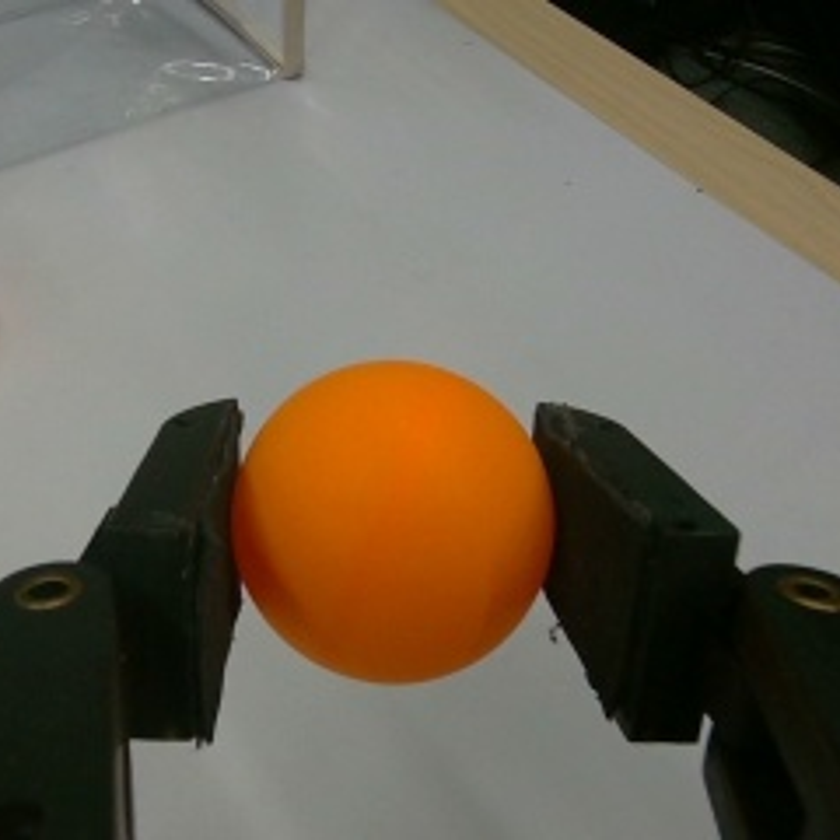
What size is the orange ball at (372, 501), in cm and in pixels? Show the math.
Physical size ≈ 3.7 cm
Edges: (280, 409), (505, 634)
Size in the image = √((505 − 280)² + (634 − 409)²) = 318 px
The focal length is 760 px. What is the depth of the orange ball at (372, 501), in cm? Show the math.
Depth = focal length × physical size ÷ size in the image = 760 × 3.7 ÷ 318 = 8.8 cm
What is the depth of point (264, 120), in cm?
34.1
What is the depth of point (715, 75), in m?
1.560
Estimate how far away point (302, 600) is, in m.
0.085
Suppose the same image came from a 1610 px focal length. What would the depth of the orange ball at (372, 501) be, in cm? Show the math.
Depth = focal length × physical size ÷ size in the image = 1610 × 3.7 ÷ 318 = 18.7 cm
